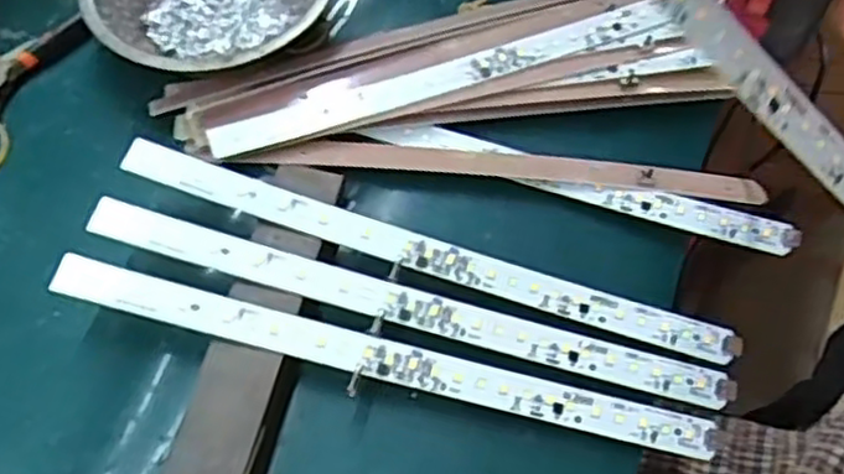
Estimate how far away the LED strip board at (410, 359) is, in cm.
34.7
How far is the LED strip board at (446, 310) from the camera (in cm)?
35.9
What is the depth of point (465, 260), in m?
0.368
